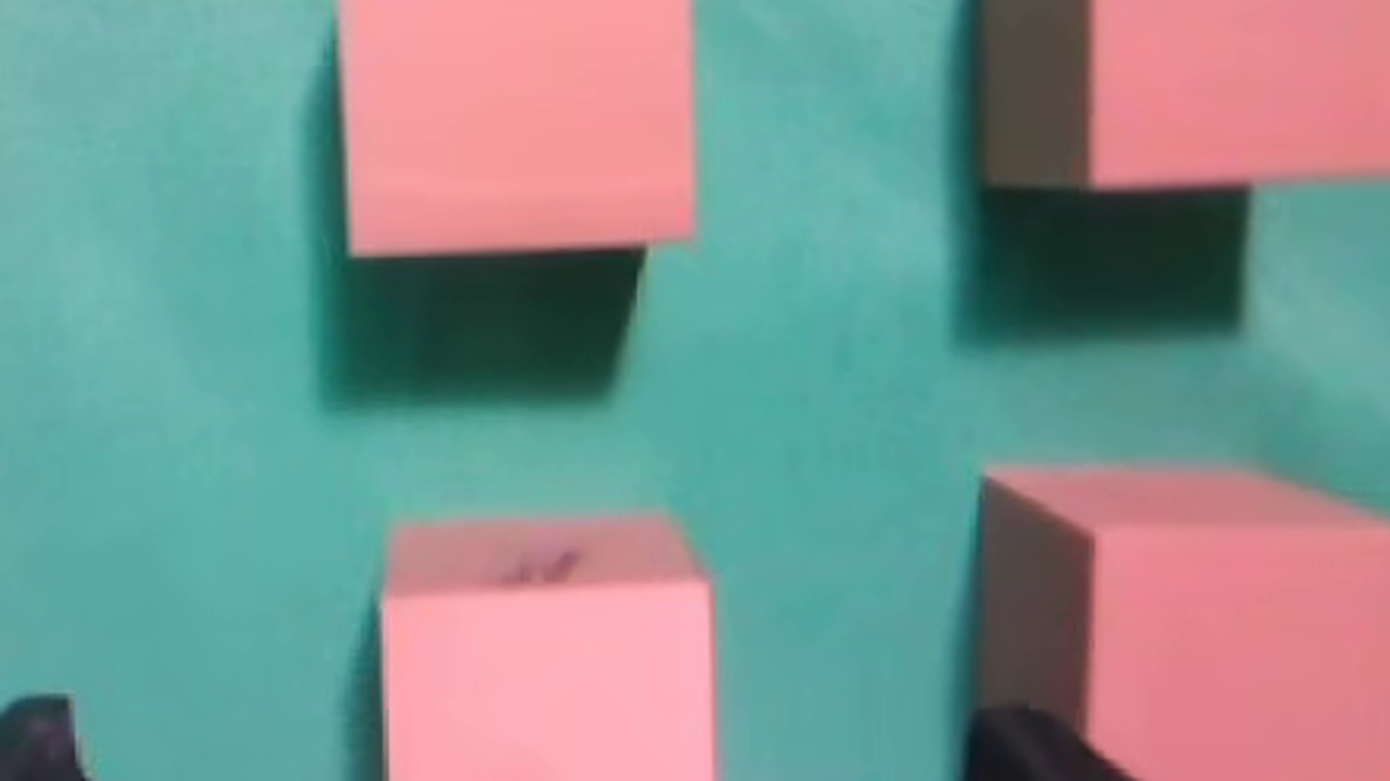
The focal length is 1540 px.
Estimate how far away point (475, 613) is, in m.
0.139
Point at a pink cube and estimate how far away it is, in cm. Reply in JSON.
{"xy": [544, 644], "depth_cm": 13.9}
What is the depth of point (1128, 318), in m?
0.167
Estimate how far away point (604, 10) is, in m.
0.134
